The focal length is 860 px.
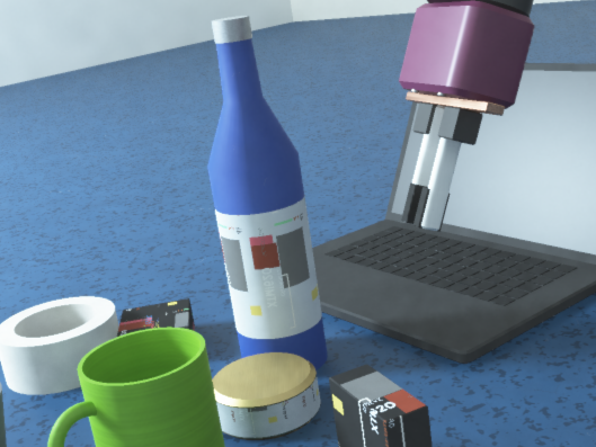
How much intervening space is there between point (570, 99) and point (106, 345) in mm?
561

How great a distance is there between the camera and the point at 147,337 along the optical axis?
2.032 ft

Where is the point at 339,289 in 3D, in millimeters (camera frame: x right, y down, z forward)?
(43, 68, 884)

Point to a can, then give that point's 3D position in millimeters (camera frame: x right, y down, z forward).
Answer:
(266,395), at (-23, 128, 642)

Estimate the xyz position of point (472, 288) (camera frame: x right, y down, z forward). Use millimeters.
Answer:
(170, 64, 835)

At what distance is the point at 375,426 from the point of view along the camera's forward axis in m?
0.498

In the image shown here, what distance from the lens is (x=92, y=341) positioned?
0.784m

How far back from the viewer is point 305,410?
654mm

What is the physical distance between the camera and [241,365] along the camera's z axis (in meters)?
0.697

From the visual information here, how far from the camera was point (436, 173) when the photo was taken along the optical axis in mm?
557

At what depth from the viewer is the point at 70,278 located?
1.080 m

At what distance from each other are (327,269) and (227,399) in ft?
1.051

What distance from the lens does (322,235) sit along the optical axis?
110.0cm

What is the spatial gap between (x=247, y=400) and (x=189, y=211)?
0.692 metres
